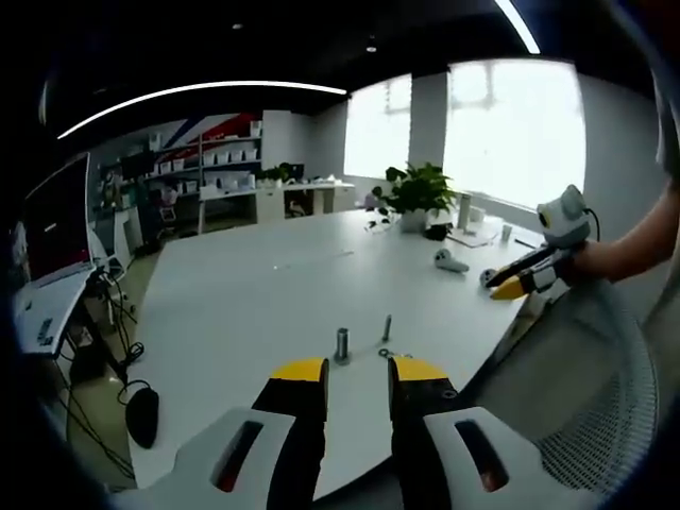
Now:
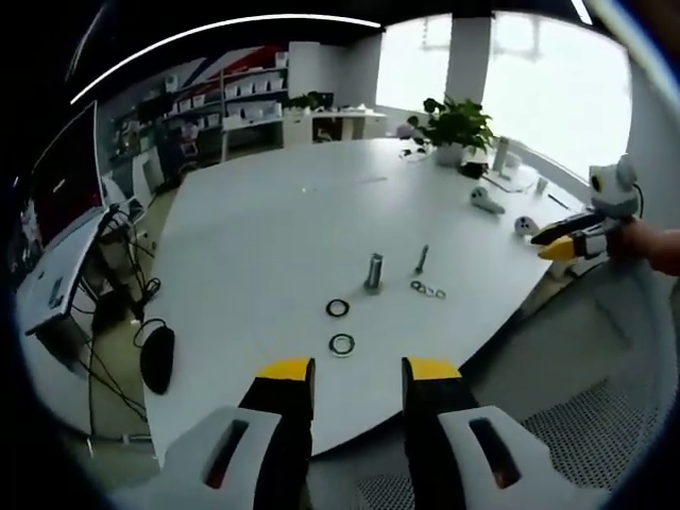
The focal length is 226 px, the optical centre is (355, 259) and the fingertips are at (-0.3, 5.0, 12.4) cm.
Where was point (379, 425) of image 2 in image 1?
[369, 472]
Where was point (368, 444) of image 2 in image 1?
[358, 494]
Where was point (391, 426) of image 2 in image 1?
[381, 472]
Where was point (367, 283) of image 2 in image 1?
[336, 355]
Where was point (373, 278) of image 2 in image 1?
[341, 350]
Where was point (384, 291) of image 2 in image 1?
[353, 361]
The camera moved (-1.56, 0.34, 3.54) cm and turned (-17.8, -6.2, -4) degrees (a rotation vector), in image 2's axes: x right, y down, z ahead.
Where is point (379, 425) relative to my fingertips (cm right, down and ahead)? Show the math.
Same point in image 1: (369, 472)
Lens distortion: too large to triangulate
Depth ≈ 21.5 cm
Right of the camera ≈ 2.9 cm
Down from the camera ≈ 19.8 cm
From the fingertips = (right, down, depth) - fingertips = (2.9, 19.8, 21.5) - (-0.3, 5.0, 12.4) = (3.2, 14.8, 9.1) cm
Would the fingertips close on that exact spot? no
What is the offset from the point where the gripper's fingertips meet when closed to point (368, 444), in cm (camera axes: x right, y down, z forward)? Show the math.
Same point in image 1: (358, 494)
Lens distortion: too large to triangulate
Depth ≈ 19.5 cm
Right of the camera ≈ 1.5 cm
Down from the camera ≈ 21.3 cm
From the fingertips = (right, down, depth) - fingertips = (1.5, 21.3, 19.5) - (-0.3, 5.0, 12.4) = (1.8, 16.3, 7.1) cm
Would the fingertips close on that exact spot? no
